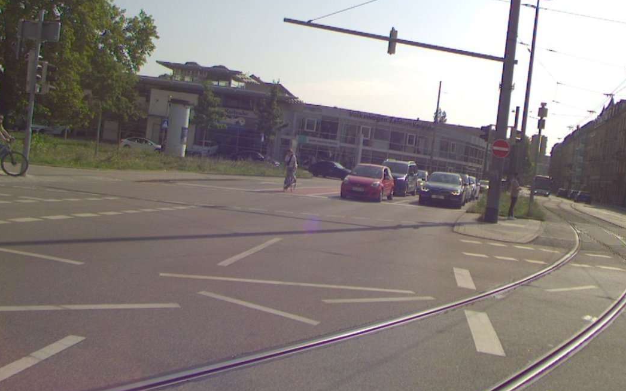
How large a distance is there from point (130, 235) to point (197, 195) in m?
8.23

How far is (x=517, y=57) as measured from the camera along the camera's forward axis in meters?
19.0

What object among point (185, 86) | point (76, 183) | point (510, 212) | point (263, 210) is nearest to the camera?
point (263, 210)

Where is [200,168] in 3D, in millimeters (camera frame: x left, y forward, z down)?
(5395, 29174, -1277)

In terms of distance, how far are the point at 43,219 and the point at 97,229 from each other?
946mm

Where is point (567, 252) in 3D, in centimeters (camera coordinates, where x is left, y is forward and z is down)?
(-581, 1319, 126)

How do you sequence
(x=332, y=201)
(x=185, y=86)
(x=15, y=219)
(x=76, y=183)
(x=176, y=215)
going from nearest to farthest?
(x=15, y=219)
(x=176, y=215)
(x=76, y=183)
(x=332, y=201)
(x=185, y=86)

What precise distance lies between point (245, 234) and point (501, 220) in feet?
41.4

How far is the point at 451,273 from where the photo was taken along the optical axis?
8.30 m

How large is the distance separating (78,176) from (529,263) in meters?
13.6

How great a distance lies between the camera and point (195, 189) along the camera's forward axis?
60.7 ft

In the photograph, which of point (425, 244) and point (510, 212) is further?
point (510, 212)

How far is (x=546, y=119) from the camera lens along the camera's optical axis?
2417cm

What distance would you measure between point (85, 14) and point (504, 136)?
28.8 m

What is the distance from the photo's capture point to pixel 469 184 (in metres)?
32.3

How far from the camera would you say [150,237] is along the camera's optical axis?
26.6ft

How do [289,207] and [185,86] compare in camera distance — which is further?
[185,86]

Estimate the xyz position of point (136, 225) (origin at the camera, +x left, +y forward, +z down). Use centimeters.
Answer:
(261, 905, 42)

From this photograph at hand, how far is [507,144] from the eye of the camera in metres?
19.1

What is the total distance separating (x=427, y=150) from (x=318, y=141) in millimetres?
15983

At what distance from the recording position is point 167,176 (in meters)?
23.0

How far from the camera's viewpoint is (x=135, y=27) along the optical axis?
42890mm

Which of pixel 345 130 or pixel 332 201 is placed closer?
pixel 332 201
